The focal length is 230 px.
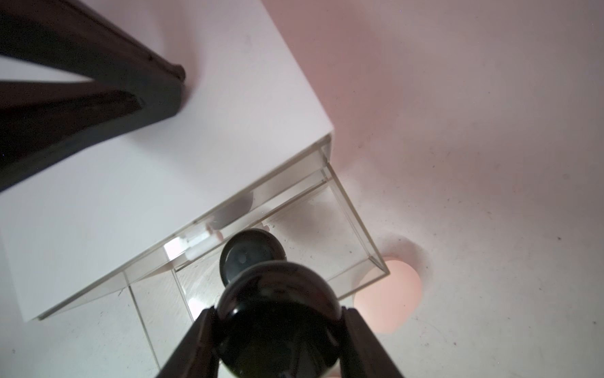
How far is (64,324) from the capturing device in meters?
0.241

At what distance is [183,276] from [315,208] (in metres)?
0.155

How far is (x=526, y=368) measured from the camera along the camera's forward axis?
19.8 cm

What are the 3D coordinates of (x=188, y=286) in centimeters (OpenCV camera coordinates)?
(-12.0, 9.5, 23.0)

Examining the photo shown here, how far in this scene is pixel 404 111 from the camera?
0.747 ft

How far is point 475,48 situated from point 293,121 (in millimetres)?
236

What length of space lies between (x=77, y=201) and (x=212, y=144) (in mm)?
72

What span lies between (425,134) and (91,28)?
0.238 metres

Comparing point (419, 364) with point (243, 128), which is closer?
point (243, 128)

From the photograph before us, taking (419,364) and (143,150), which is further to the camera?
(419,364)

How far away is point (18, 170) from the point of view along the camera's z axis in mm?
61

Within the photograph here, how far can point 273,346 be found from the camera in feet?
0.241

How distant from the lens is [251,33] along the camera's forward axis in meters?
0.097

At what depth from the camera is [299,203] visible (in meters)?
0.227

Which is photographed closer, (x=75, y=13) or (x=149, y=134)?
(x=75, y=13)

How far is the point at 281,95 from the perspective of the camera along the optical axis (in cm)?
9.3

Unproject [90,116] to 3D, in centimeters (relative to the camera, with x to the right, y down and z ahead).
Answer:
(-7.5, -2.4, 7.5)

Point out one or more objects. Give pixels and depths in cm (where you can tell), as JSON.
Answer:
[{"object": "glossy black pebble-shaped earphone case", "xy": [278, 341], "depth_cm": 7.3}, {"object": "pulled-out clear plastic drawer", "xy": [352, 216]}]
